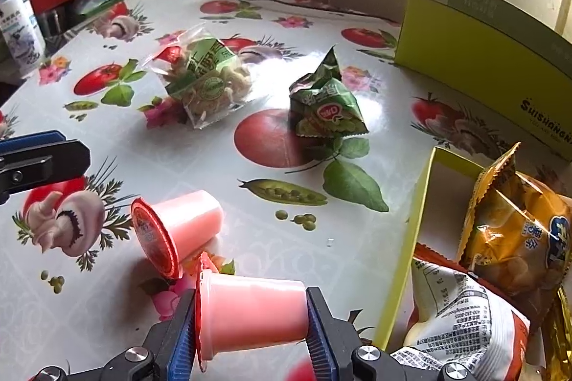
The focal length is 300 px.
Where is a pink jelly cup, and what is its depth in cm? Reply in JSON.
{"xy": [172, 228], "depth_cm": 14.5}
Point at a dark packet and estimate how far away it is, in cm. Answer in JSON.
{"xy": [325, 109], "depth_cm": 19.4}
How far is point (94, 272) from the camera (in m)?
0.17
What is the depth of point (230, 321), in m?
0.10
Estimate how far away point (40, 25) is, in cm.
37.5
